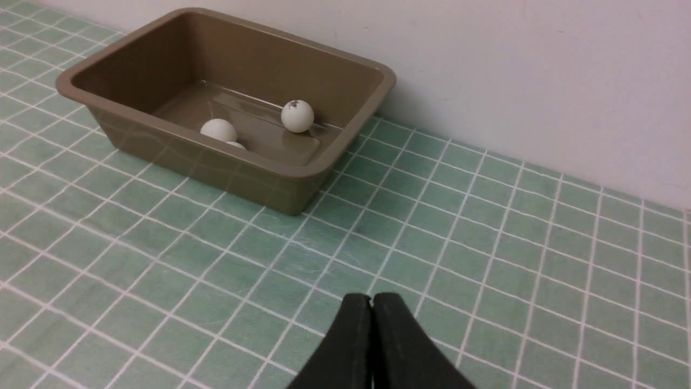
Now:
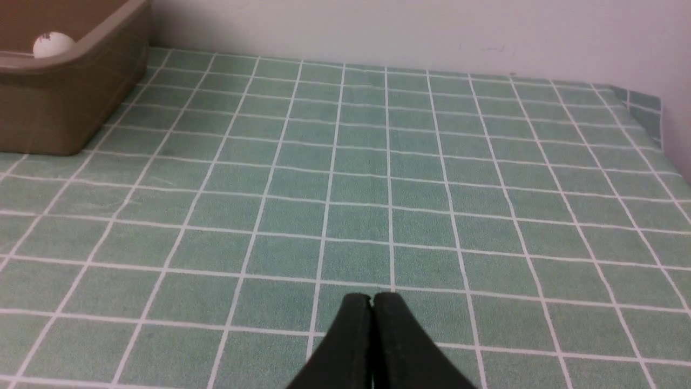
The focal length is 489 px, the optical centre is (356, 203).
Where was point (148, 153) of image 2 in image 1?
[346, 227]
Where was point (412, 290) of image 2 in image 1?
out of view
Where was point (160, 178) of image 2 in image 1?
[351, 254]
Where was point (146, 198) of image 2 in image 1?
[339, 271]
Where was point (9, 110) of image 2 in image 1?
[263, 184]
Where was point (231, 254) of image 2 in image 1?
hidden
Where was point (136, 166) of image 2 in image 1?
[336, 238]
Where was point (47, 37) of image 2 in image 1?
[294, 105]
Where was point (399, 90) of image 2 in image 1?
[567, 205]
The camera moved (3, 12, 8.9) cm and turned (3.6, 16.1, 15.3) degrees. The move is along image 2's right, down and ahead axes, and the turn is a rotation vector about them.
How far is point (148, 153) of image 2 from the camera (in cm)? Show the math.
Match in image 1: (346, 227)
Lens distortion: small
Corrected for the turn = (346, 227) rotated by (-3.6, -16.1, -15.3) degrees = (217, 280)
Disparity in y = 280 - 153 = 127 px
Pixels from centre = 280 - 203 = 77 px
Depth = (focal length * move down - pixels from centre * move ahead) / disparity = (489 * 12 - 77 * 8.9) / 127 = (5868 - 685.3) / 127 = 5182.7 / 127 = 40.8 cm
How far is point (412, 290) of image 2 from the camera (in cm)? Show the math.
Match in image 1: out of view, so can't triangulate
Estimated depth ~ 31.7 cm
